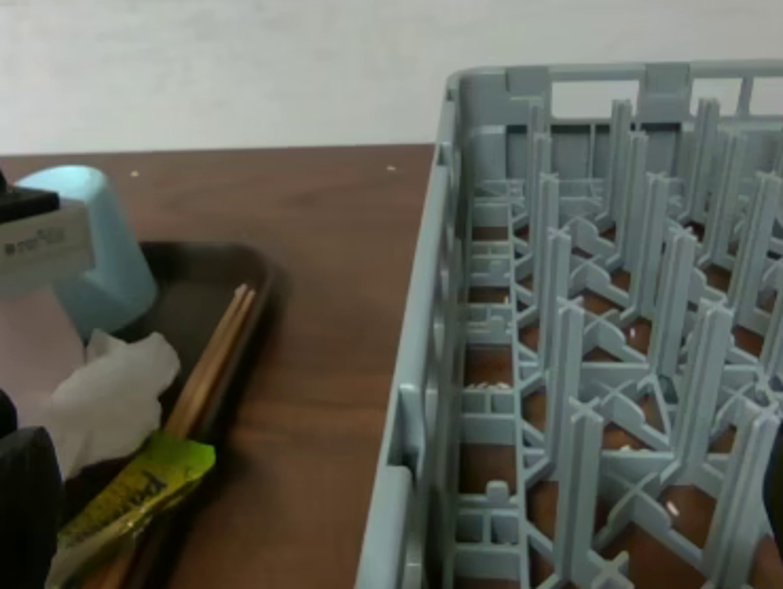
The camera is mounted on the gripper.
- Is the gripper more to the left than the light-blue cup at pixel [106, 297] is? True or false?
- False.
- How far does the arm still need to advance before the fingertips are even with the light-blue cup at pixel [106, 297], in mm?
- Approximately 269 mm.
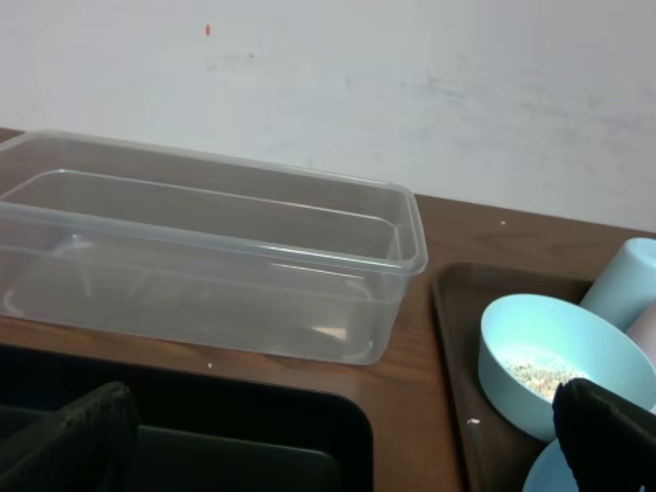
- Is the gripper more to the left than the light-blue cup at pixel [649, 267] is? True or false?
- True.
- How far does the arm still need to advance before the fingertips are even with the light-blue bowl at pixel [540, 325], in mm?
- Approximately 218 mm.
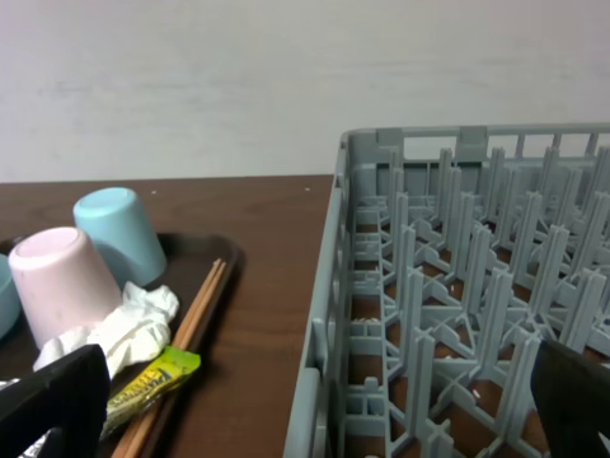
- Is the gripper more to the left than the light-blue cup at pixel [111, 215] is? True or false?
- False.
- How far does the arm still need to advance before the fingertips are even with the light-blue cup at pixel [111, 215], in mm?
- Approximately 264 mm.
